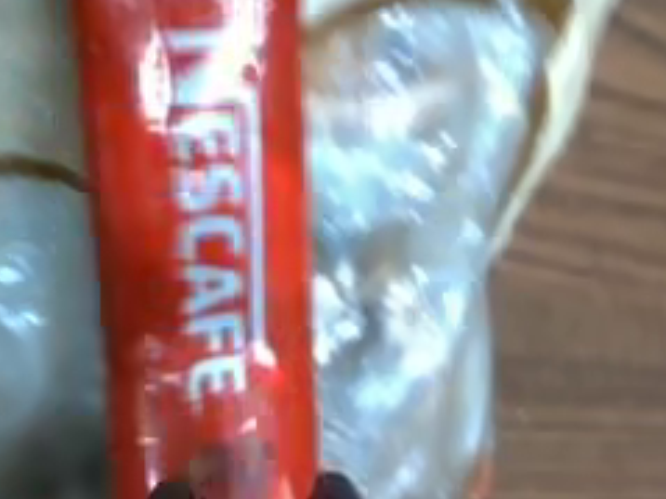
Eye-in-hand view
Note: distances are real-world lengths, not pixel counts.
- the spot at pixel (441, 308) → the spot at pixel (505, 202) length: 1.0 in
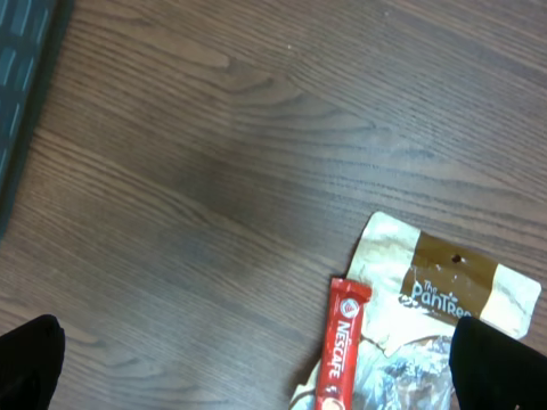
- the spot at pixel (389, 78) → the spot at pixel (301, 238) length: 6.0 in
